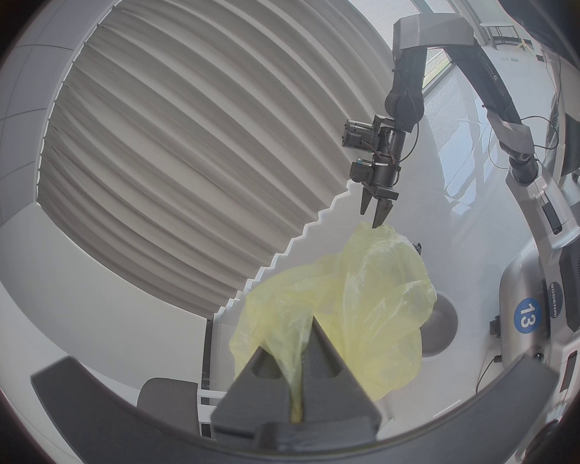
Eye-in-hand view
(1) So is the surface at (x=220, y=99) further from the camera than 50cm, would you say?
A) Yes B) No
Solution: A)
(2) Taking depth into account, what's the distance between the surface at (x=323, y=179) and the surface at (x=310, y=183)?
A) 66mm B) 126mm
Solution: B)
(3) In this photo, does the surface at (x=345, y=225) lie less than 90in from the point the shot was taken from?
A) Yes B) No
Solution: A)
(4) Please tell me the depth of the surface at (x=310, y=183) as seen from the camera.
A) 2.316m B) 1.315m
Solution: B)
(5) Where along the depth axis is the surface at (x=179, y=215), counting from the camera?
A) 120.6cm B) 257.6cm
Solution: A)
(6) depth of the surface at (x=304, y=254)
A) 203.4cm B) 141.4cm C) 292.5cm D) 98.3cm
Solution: B)
